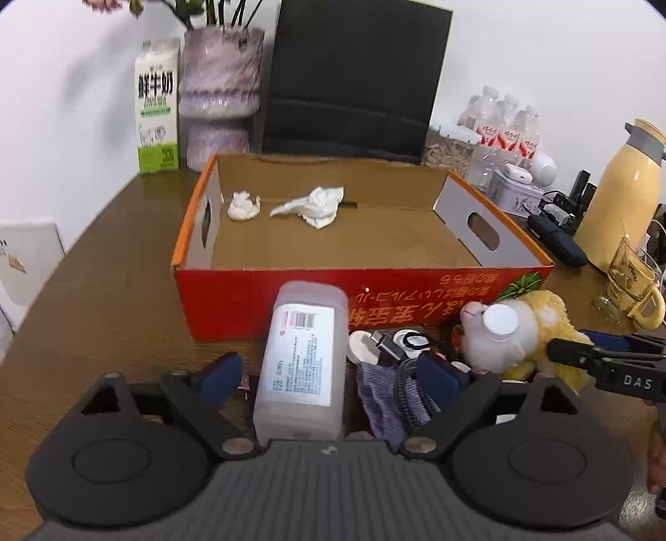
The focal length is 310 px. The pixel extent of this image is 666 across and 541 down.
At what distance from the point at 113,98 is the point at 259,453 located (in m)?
0.671

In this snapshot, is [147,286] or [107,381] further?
[147,286]

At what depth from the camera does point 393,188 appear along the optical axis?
0.418 meters

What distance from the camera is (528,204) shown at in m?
0.514

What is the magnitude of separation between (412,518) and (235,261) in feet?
0.907

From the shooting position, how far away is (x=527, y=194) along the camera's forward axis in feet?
1.646

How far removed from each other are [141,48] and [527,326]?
0.615 metres

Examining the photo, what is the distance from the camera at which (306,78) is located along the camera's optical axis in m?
0.378

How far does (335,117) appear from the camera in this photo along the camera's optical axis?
1.381 feet

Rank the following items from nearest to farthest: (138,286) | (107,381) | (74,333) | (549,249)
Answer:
(107,381) < (74,333) < (138,286) < (549,249)

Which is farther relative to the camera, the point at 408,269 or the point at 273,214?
the point at 273,214

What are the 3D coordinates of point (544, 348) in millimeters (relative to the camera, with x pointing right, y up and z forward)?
(176, -57, 206)

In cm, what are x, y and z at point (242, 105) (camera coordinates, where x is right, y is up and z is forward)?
(-12.9, 25.4, 39.0)

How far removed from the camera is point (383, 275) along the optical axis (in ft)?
0.646

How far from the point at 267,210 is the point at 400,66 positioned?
11.37 inches

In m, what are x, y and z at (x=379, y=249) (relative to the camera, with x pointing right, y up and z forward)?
(0.054, 0.032, 0.341)

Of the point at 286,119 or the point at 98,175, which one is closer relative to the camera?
the point at 286,119

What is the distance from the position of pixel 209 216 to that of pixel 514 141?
0.594 m

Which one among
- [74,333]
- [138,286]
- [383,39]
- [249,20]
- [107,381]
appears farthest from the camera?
[383,39]

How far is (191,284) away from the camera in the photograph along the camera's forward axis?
17.6 centimetres

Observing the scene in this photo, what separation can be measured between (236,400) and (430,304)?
0.158 metres

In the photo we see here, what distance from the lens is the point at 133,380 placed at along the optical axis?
176 mm

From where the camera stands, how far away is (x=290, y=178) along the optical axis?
0.385 metres
